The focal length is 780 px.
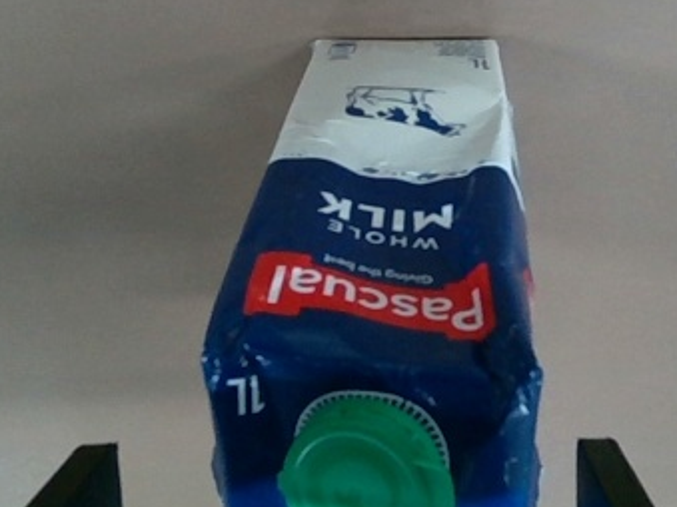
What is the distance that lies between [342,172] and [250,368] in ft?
0.238

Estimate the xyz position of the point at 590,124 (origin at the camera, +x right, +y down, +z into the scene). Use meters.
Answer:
(0.108, -0.055, 0.320)

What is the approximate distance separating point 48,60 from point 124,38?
1.40 inches

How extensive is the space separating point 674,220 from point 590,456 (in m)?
0.232

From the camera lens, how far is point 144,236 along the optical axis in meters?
0.371

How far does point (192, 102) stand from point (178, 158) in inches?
1.11

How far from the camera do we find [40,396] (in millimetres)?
429

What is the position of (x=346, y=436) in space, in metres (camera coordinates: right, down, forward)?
(0.002, 0.034, 0.149)

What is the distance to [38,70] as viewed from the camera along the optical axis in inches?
13.06

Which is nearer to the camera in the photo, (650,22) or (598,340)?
(650,22)

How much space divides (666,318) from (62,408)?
0.315m

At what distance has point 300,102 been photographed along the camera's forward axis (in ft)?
0.843

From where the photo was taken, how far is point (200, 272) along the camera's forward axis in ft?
1.242

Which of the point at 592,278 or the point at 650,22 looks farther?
the point at 592,278

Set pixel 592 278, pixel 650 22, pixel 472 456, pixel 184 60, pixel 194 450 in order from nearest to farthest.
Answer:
pixel 472 456 < pixel 650 22 < pixel 184 60 < pixel 592 278 < pixel 194 450

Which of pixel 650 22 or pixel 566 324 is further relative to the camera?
pixel 566 324

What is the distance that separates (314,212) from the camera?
0.199m

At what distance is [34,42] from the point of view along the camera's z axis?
32.5cm

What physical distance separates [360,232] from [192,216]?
0.599 ft

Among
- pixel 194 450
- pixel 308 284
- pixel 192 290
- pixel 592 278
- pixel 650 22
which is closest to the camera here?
pixel 308 284

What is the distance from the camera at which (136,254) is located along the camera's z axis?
377mm

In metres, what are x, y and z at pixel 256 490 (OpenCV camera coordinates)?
(-0.016, 0.048, 0.165)

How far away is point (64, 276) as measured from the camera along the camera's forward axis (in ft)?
1.269
